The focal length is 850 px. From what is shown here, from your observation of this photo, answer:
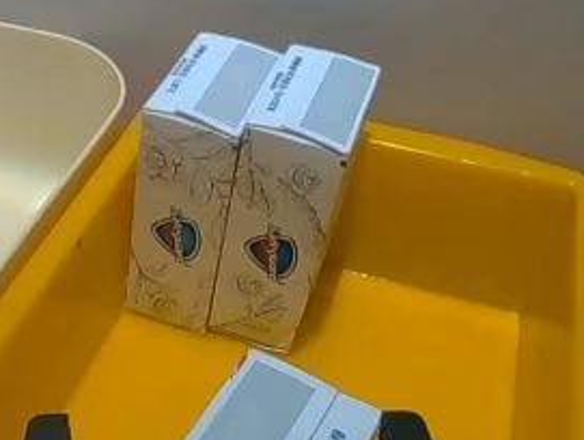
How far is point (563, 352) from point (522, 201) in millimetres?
79

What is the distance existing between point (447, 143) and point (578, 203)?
54 millimetres

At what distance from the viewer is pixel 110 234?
0.304 m

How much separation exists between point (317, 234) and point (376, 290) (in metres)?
0.087

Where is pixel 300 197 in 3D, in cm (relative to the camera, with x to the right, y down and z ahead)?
(0.2, -0.7, 28.8)

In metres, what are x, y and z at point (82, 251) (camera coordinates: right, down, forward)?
(-0.071, 0.011, 0.281)

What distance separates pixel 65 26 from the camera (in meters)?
0.366

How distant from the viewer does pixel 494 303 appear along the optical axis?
370mm

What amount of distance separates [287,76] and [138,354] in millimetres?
120

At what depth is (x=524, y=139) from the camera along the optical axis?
34.8cm

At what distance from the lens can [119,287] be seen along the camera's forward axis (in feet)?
1.083

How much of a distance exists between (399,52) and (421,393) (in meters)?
0.132

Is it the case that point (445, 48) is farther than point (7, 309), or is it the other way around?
point (445, 48)

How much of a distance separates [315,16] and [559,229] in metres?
0.124

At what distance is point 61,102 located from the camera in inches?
14.77

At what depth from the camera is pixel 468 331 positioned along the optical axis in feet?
1.191

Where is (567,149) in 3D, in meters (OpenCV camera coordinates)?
(0.105, -0.026, 0.347)

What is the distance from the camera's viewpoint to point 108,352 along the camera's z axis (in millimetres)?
325

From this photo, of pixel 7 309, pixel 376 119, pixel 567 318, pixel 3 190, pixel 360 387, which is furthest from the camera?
pixel 3 190

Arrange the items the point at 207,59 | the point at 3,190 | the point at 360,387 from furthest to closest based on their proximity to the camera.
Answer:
the point at 3,190
the point at 360,387
the point at 207,59

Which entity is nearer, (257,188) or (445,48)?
(257,188)

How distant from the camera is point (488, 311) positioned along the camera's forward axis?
37.2 centimetres

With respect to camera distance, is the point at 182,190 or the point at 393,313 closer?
the point at 182,190
